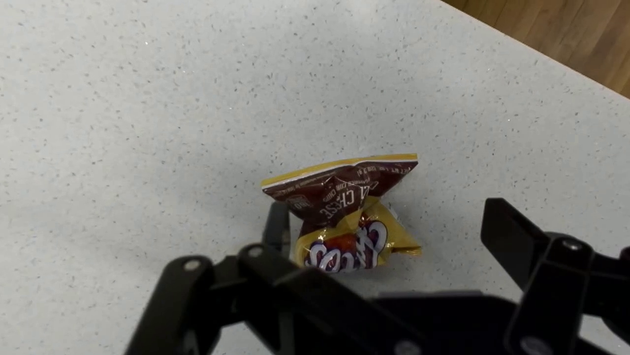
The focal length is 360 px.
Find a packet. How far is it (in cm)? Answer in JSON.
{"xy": [340, 197], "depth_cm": 26.7}
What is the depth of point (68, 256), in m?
0.327
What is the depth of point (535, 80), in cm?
31.9
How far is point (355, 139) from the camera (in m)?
0.321
